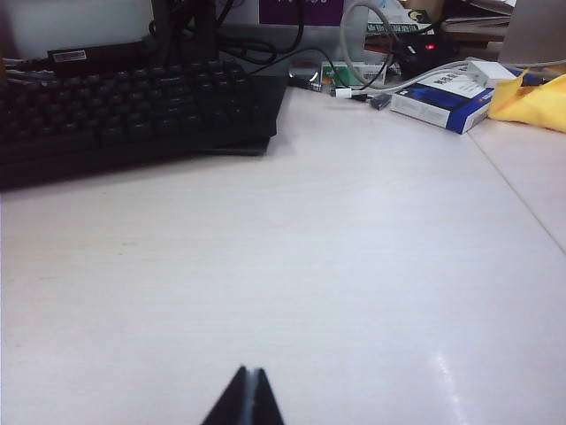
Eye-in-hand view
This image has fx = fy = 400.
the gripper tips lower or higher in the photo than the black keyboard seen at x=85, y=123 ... lower
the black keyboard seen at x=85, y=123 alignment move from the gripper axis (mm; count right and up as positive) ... -181, -28
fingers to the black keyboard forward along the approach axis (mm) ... 296
